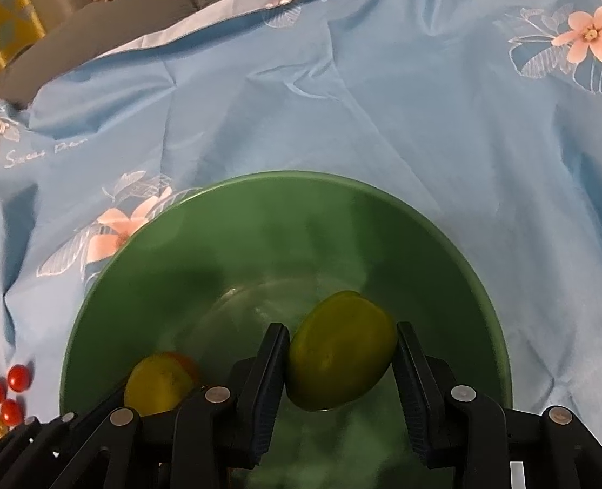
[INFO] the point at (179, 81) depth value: 0.44 metres
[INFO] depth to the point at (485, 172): 0.23 metres
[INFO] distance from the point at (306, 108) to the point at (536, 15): 0.36 metres
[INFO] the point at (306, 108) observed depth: 0.32 metres
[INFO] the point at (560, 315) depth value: 0.15 metres
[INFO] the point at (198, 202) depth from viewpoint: 0.17 metres
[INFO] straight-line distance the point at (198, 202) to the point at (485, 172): 0.21 metres
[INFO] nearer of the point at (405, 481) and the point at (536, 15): the point at (405, 481)
